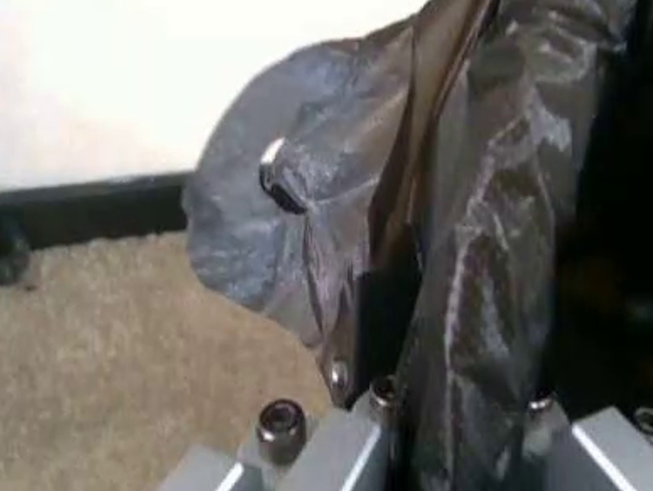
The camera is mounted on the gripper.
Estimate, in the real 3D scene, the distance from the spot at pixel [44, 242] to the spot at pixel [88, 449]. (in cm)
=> 15.0
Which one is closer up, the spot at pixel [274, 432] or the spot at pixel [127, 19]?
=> spot at pixel [274, 432]
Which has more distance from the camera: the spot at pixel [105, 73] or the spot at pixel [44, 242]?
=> spot at pixel [44, 242]
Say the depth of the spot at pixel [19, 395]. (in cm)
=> 43.4
